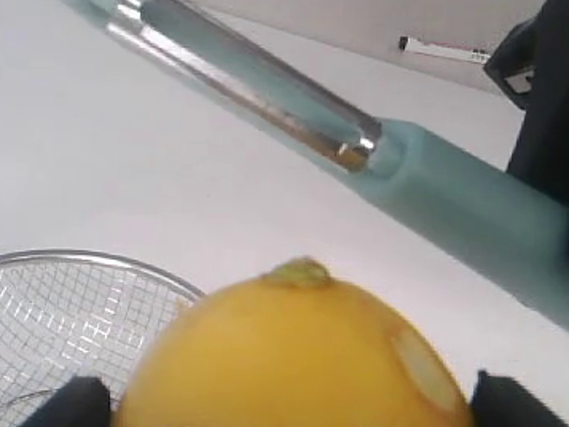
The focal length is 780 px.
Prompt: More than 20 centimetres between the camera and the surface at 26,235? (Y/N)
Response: Y

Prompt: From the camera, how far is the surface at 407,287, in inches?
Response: Its depth is about 21.1 inches.

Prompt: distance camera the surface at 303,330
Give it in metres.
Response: Approximately 0.103 metres.

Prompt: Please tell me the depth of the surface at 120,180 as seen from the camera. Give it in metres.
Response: It's about 0.570 metres away.

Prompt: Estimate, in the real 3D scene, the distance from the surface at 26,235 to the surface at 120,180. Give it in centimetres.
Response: About 8.4 centimetres, straight-line.

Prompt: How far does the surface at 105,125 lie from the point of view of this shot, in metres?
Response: The camera is 0.620 metres from the surface at 105,125.

